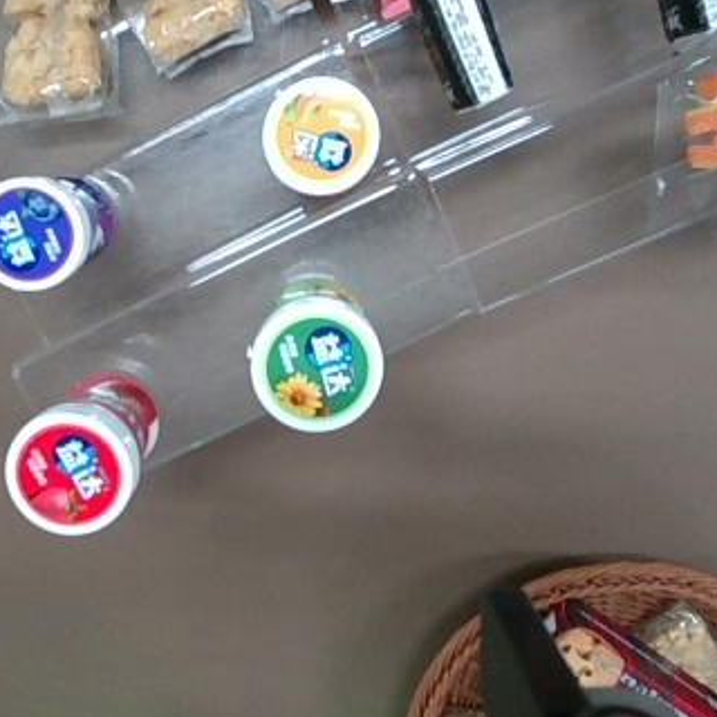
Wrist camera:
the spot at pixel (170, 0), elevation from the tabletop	44 mm.
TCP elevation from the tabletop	436 mm.
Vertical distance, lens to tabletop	581 mm.
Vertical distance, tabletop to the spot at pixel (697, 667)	47 mm.
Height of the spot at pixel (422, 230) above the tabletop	0 mm.
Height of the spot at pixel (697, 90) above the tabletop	161 mm.
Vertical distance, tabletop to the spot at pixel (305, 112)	171 mm.
